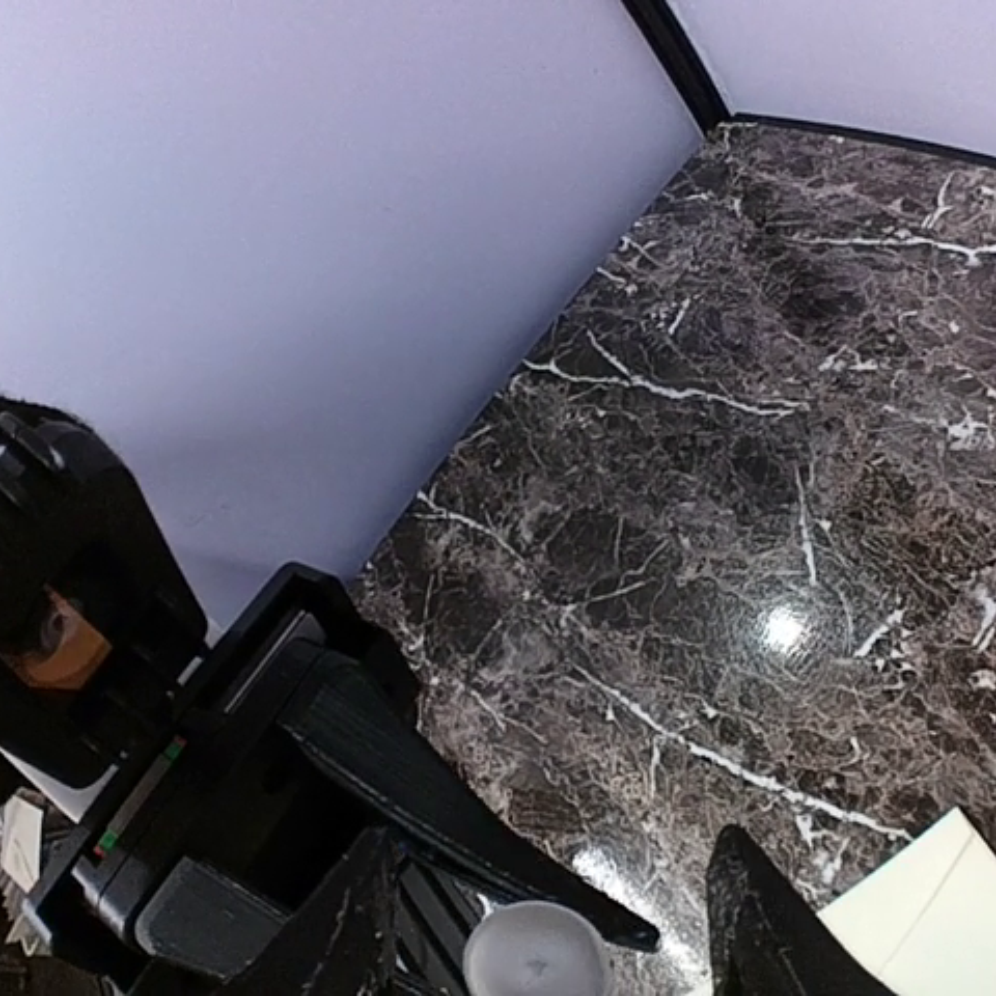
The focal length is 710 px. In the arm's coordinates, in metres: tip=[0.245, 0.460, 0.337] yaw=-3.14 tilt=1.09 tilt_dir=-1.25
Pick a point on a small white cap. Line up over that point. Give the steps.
Small white cap: pixel (534, 949)
Spot straight below the gripper: (863, 863)
Offset right in the picture: about -0.005 m
Offset up in the picture: about -0.014 m
Picture right, in the arm's axes = (cos(yaw), sin(yaw)) = (cos(-3.14), sin(-3.14)) = (-1.000, -0.002)
Picture up, in the arm's axes = (-sin(yaw), cos(yaw)) = (0.002, -1.000)
Move = offset right * picture right + offset up * picture up = -0.005 * (-1.000, -0.002) + (-0.014) * (0.002, -1.000) = (0.005, 0.014) m
Goal = tip + move = (0.245, 0.460) + (0.005, 0.014) = (0.250, 0.474) m
Distance to move = sqrt(0.005^2 + 0.014^2) = 0.015 m
Lined up already (within 0.02 m)? 0.015 < 0.02, so yes
